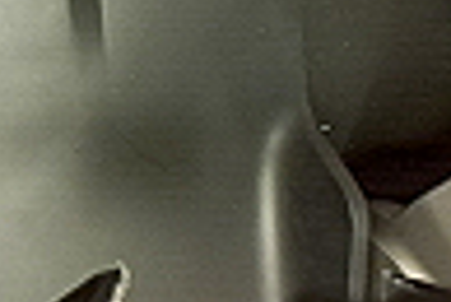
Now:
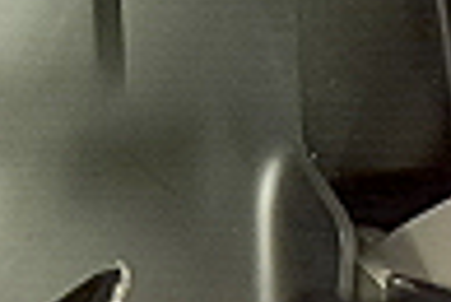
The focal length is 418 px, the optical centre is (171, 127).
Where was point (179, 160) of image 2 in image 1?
[171, 136]
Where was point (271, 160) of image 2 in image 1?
[276, 134]
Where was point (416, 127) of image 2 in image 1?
[440, 91]
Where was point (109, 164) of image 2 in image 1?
[93, 143]
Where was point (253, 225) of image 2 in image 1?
[256, 204]
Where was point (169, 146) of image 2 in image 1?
[160, 121]
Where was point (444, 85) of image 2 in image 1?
out of view
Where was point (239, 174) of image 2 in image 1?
[239, 149]
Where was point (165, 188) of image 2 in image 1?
[156, 167]
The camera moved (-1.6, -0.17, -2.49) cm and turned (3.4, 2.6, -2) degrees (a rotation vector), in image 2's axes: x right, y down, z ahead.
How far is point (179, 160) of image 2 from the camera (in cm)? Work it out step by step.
Same point in image 1: (171, 136)
Lens distortion: small
Corrected for the turn = (171, 136) rotated by (-3.4, -2.6, 2) degrees = (151, 161)
Disparity in x = 151 - 179 = -28 px
Pixels from centre = 151 - 171 = -20 px
Depth = (focal length * move right - pixels from centre * move ahead) / disparity = (418 * (-1.6) - (-20) * (-2.49)) / (-28) = (-668.8 - 49.8) / (-28) = -718.6 / (-28) = 25.7 cm
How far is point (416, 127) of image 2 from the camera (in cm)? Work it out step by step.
Same point in image 1: (440, 91)
Lens distortion: small
Corrected for the turn = (440, 91) rotated by (-3.4, -2.6, 2) degrees = (414, 125)
Disparity in x = 414 - 416 = -2 px, too small to triangulate
Depth by eye: about 36.6 cm
